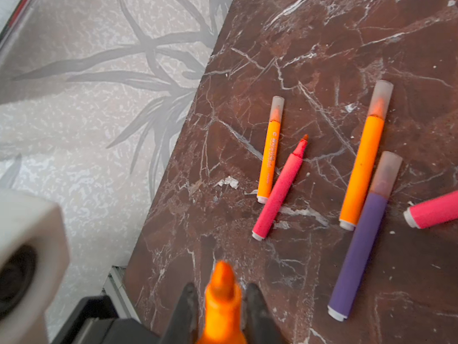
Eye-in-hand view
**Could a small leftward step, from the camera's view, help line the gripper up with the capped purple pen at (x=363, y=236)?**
no

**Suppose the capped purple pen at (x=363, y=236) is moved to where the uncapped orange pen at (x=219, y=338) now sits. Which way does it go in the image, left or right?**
left

